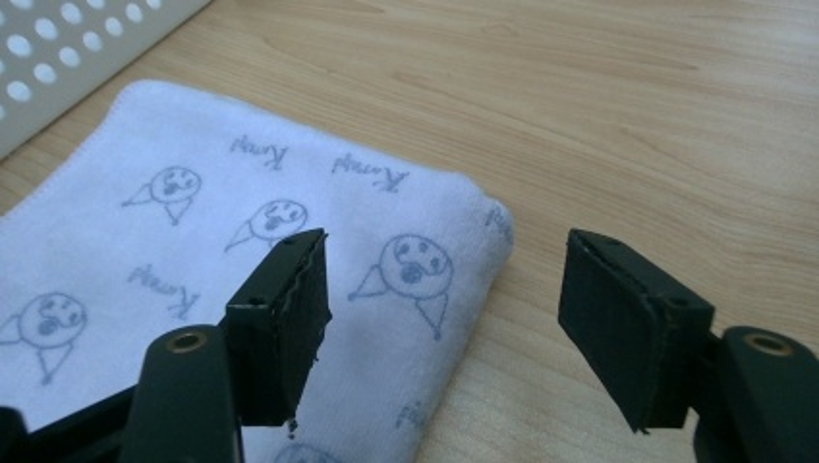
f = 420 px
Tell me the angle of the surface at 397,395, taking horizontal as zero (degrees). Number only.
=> 31
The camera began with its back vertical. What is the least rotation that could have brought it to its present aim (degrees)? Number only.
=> 57
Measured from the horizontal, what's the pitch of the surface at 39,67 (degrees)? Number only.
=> 85
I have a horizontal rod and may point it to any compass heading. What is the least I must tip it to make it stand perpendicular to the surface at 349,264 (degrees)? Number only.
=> 75
